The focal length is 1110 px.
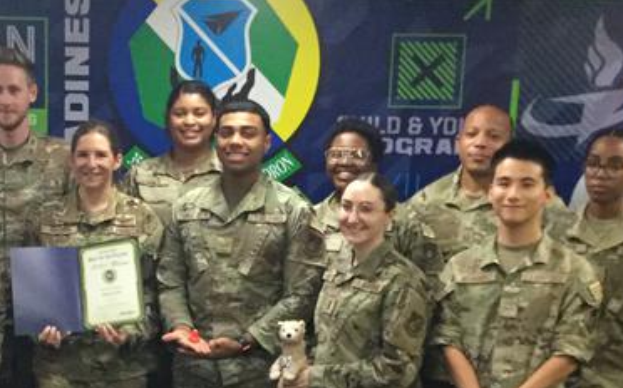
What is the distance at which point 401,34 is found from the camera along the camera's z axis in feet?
18.1

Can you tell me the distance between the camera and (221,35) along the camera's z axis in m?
5.47

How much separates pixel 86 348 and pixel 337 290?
93 centimetres

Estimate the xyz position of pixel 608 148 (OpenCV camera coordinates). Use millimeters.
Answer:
(984, -147, 3959)

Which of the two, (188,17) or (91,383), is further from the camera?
(188,17)

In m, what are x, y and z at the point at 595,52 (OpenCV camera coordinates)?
(1.30, -0.65, 5.53)

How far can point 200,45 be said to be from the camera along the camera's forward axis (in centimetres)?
547

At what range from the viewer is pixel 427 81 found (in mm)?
5539

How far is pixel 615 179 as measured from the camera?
13.0 ft

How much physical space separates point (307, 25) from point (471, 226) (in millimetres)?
1654

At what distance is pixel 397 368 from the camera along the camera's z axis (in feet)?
12.0

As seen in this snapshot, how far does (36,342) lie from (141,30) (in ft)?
6.59

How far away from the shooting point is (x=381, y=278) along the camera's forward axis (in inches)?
146

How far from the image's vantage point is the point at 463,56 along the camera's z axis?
18.1ft

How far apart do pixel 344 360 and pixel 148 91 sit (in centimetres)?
225

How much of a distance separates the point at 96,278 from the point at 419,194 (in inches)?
53.9

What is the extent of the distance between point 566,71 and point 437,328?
219 centimetres

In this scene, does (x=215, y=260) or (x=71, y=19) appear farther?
(x=71, y=19)

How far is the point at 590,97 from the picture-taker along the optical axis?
18.3 ft

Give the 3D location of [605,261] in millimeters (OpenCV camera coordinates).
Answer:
(992, 239, 3996)

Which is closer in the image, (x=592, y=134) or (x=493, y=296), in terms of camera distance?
(x=493, y=296)
